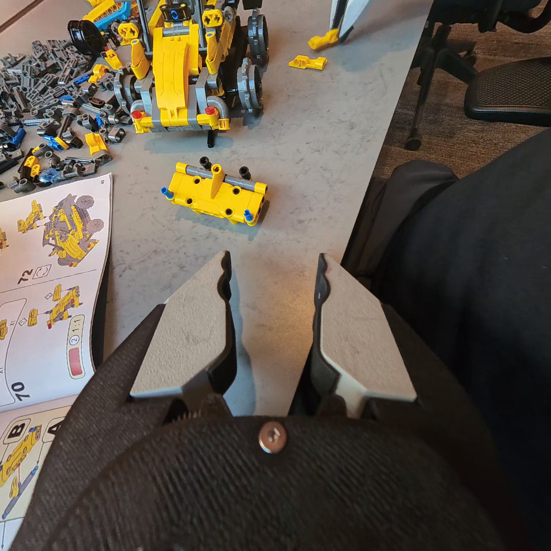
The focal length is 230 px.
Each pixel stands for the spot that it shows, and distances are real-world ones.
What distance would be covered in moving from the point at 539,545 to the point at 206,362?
159 mm

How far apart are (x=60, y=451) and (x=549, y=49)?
2154 mm

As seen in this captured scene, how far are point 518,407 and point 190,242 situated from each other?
0.206 metres

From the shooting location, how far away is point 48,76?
26.7cm

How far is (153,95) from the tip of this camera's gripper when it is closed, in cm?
17.4

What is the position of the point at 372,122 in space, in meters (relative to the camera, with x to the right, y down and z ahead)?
(0.085, -0.135, 0.204)

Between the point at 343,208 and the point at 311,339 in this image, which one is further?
the point at 343,208

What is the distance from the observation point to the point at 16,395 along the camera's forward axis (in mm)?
140

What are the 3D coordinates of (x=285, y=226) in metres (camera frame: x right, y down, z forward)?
(0.007, -0.037, 0.175)

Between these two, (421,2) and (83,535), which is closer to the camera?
(83,535)

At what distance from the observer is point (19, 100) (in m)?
0.260

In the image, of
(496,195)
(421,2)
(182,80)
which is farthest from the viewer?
(421,2)

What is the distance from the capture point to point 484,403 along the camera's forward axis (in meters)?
0.113

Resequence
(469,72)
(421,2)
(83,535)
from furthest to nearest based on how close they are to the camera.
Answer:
(469,72)
(421,2)
(83,535)

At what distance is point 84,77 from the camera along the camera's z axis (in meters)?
0.270

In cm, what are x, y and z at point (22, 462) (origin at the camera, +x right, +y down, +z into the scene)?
(-13.1, 9.7, 12.0)

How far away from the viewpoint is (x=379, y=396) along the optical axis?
0.062 metres

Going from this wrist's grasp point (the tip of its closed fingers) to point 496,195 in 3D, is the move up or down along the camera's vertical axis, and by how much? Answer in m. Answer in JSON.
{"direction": "up", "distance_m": 0.035}

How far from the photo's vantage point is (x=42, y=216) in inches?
7.90

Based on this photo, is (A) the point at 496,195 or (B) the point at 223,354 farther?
(A) the point at 496,195

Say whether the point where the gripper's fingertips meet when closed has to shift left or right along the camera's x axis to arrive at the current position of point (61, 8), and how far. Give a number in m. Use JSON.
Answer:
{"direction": "left", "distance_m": 0.330}

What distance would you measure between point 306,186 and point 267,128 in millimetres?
78

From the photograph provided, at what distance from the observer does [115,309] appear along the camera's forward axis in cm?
16.4

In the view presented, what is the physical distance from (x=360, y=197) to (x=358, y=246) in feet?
0.276

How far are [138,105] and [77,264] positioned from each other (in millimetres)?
142

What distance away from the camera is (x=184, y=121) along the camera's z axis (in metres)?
0.192

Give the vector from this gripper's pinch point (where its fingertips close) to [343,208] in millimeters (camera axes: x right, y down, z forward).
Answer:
(51, -36, 23)
